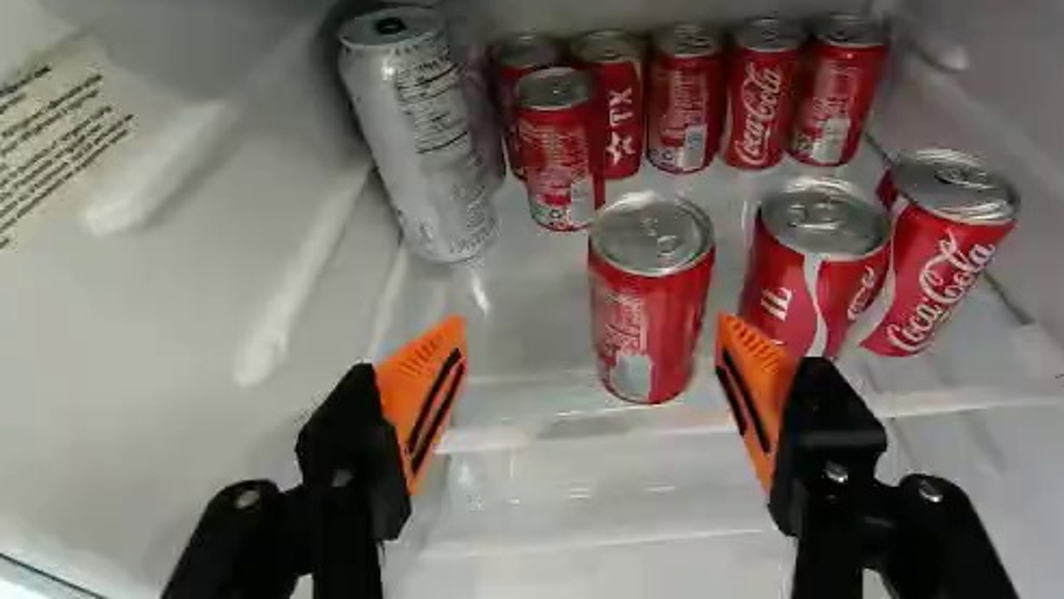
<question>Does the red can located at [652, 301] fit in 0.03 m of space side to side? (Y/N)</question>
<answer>N</answer>
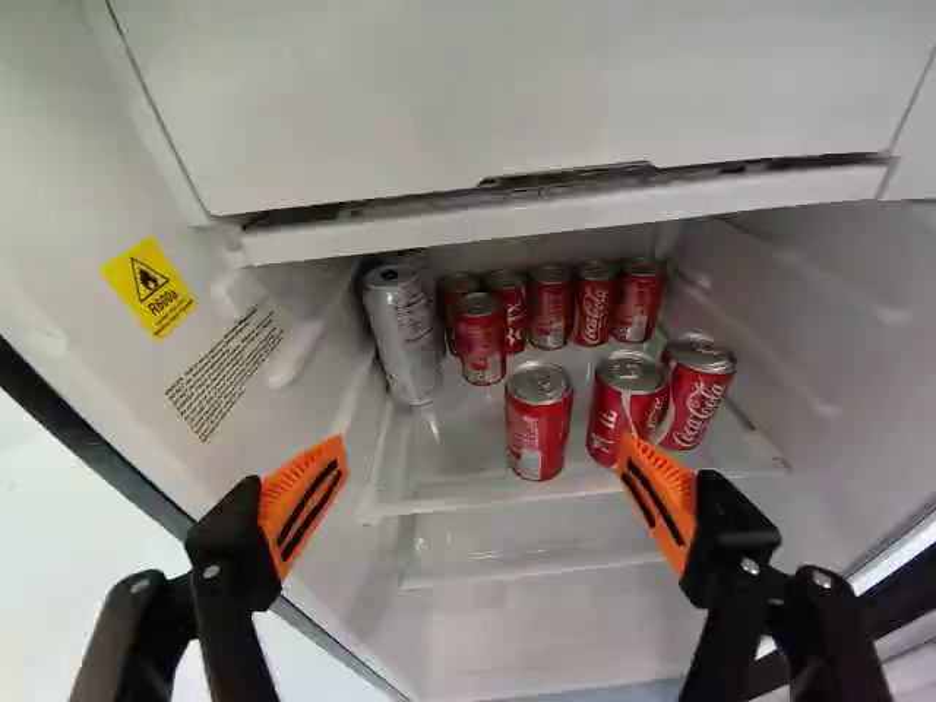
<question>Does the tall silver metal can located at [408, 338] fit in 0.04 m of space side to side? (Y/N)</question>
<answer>N</answer>
